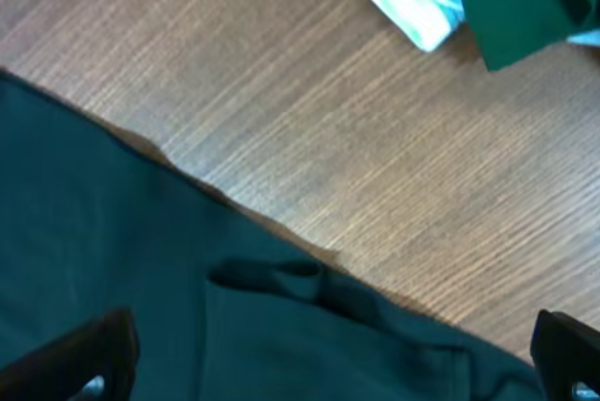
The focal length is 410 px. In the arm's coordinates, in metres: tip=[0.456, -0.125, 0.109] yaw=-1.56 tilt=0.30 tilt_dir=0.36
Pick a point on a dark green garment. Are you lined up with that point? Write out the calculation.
Dark green garment: at (84, 233)
Going straight down, the gripper lands at: (369, 212)
Error right in the image ≈ -0.162 m
Error up in the image ≈ -0.018 m
Image right, in the arm's axes = (cos(yaw), sin(yaw)) = (cos(-1.56), sin(-1.56)) = (0.011, -1.000)
Image up, in the arm's axes = (-sin(yaw), cos(yaw)) = (1.000, 0.011)
Move = error right * image right + error up * image up = -0.162 * (0.011, -1.000) + (-0.018) * (1.000, 0.011) = (-0.020, 0.162) m
Goal = tip + move = (0.456, -0.125) + (-0.020, 0.162) = (0.436, 0.037) m
Distance to move = sqrt((-0.020)^2 + 0.162^2) = 0.163 m
Lined up (within 0.02 m)? 0.163 >= 0.02, so no
